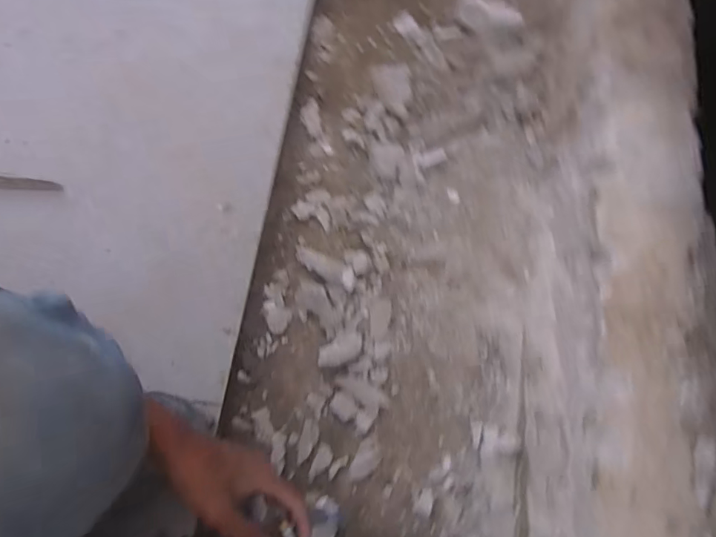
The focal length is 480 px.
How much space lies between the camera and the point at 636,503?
0.437 metres

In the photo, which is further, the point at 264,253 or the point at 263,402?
the point at 264,253

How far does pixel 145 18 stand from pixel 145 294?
18.03 inches

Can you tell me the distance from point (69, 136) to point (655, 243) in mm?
750

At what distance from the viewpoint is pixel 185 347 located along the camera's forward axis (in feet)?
1.869

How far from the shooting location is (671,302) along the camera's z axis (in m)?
0.473

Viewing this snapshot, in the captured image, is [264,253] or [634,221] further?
[264,253]

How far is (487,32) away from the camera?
74.6cm

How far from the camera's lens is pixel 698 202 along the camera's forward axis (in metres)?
0.515

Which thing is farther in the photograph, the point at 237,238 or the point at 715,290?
the point at 237,238

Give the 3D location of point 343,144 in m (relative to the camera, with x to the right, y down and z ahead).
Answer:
(-0.023, -0.190, 0.729)

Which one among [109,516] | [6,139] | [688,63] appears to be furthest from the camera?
[6,139]

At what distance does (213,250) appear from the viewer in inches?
24.02

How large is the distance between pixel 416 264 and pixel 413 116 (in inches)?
8.75

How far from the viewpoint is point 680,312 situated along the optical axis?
470 mm

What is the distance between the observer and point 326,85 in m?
0.731

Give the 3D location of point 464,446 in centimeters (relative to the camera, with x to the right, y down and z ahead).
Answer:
(12.3, 20.7, 56.5)

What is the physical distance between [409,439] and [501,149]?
0.424 m

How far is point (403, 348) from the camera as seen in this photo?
0.609 metres

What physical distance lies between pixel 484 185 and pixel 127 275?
1.647 feet

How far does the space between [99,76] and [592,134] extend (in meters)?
0.690

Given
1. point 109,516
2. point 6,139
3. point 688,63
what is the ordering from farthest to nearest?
point 6,139
point 688,63
point 109,516

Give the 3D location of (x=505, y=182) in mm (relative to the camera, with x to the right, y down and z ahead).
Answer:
(207, -121, 688)
